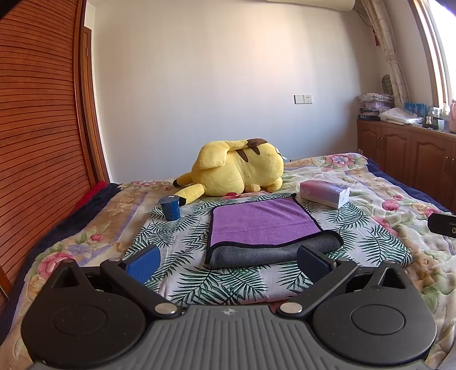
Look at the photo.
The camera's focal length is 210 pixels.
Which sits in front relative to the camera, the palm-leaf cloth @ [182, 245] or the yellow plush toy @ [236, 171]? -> The palm-leaf cloth.
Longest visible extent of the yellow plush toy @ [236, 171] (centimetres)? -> 37.9 centimetres.
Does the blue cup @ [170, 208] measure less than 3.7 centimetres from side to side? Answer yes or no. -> No.
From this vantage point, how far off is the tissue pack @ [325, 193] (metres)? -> 0.618 metres.
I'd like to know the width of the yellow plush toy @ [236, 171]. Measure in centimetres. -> 21.2 centimetres.
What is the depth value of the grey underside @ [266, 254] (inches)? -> 16.4 inches.
